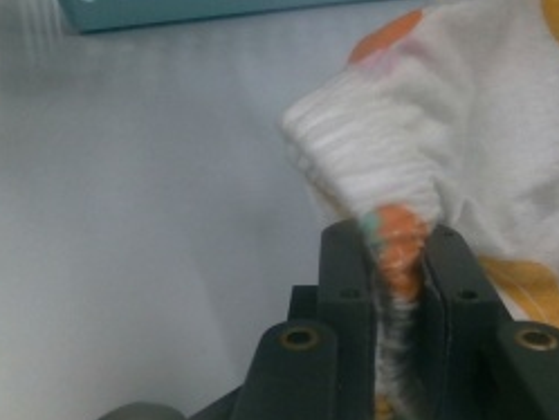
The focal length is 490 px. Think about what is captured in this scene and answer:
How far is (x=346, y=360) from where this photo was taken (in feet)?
0.24

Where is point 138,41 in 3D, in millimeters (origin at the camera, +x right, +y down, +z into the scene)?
(-70, -84, 259)

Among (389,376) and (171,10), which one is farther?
(171,10)

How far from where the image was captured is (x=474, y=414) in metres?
0.07

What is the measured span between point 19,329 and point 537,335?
0.525 ft

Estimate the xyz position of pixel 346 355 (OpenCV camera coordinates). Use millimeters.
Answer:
(10, 23, 74)

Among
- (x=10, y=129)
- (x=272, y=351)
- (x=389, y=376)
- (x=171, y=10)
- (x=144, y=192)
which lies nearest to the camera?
(x=272, y=351)

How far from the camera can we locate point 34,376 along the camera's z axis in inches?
6.26

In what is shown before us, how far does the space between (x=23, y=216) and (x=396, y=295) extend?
160 millimetres

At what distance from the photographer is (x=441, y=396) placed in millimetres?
73

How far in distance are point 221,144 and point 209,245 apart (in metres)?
0.05

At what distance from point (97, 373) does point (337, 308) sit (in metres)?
0.11

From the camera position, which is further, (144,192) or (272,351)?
(144,192)

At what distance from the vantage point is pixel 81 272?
0.593 feet

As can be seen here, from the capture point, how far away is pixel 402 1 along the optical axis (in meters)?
0.28

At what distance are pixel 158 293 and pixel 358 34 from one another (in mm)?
175

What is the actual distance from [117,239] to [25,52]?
0.404 feet

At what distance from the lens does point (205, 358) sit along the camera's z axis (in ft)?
0.53

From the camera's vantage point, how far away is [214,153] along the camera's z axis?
0.702 ft

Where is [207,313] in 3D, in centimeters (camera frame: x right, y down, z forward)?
(-2.4, 3.5, 17.0)

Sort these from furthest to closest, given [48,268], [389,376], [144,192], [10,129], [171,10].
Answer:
[171,10]
[10,129]
[144,192]
[48,268]
[389,376]

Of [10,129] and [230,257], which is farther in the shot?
[10,129]

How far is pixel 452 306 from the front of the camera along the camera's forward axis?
0.229 ft
